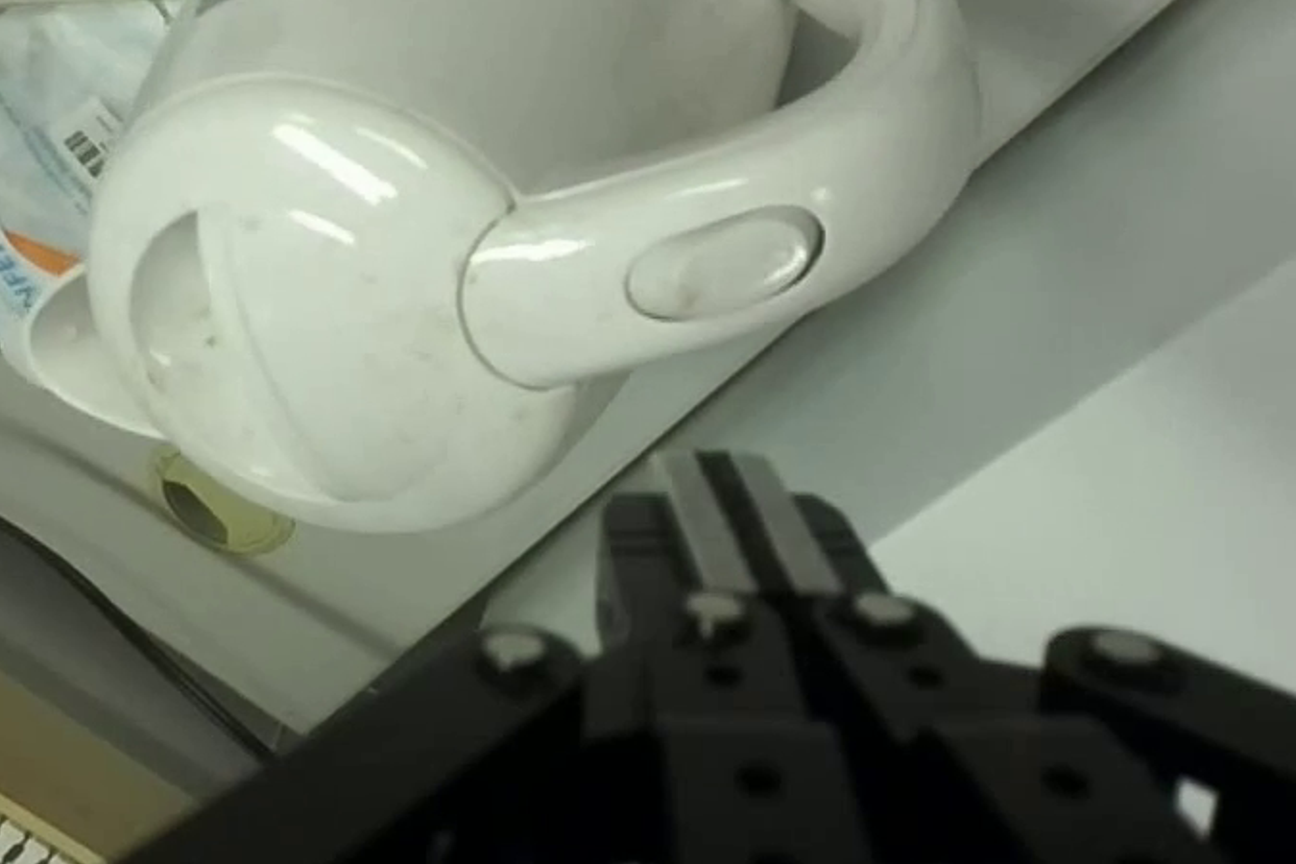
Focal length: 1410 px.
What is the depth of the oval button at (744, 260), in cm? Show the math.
Real size ≈ 3.6 cm
Edges: (626, 298), (820, 237)
Size in pixels = √((820 - 626)² + (298 - 237)²) = 203 px
Distance from the camera = focal length · real size / size in pixels = 1410 · 3.6 / 203 = 25.0 cm
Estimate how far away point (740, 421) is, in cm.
50.5
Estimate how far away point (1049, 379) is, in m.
0.35
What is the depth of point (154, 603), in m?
0.71
